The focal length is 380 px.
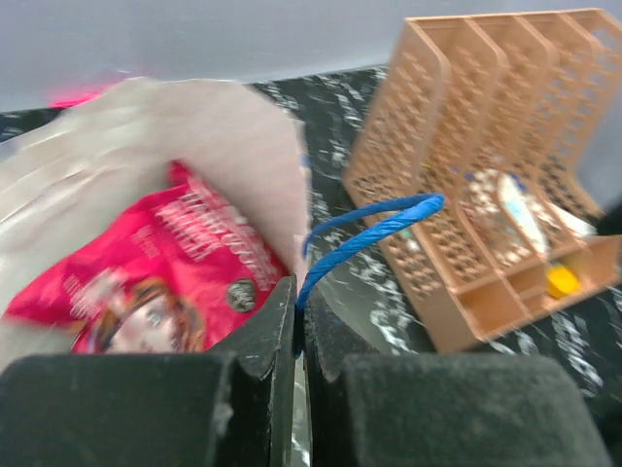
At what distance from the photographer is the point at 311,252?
1.814 ft

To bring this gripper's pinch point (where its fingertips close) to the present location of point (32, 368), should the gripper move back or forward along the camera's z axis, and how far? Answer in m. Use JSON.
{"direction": "back", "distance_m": 0.115}

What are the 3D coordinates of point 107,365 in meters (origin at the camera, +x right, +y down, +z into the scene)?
(-0.017, 0.011, 0.033)

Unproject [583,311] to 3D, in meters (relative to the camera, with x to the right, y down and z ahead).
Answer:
(0.438, 0.118, 0.588)

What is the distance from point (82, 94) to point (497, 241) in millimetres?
701

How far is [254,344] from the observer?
0.268ft

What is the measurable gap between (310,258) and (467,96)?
29.1cm

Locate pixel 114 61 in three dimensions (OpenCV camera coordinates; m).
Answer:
(-0.307, -0.282, 0.609)

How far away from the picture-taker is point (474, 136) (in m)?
0.467

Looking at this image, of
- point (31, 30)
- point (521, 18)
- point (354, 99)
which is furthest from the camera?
point (354, 99)

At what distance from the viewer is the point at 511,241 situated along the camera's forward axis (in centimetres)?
54.6

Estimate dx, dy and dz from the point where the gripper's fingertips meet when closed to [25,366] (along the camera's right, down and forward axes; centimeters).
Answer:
(-2.4, -0.7, -11.5)

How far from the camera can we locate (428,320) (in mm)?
514

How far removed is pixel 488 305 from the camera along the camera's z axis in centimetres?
50.6

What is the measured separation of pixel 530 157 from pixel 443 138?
175 mm

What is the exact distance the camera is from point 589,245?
553mm

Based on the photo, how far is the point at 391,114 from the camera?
480 mm

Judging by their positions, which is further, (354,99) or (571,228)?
(354,99)

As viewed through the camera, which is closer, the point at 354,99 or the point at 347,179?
the point at 347,179

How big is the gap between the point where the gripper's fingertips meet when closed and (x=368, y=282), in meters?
0.410

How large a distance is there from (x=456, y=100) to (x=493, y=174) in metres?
0.138

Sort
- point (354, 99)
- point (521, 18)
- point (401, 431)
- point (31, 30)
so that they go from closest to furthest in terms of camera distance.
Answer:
point (401, 431) < point (521, 18) < point (31, 30) < point (354, 99)

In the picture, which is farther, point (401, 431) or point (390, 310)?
point (390, 310)

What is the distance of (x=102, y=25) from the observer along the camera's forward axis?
56.1 cm

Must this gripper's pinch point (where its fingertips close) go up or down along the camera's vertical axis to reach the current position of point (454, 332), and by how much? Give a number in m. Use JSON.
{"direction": "down", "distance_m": 0.100}

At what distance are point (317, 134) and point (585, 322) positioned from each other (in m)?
0.526

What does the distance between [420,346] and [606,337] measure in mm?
312
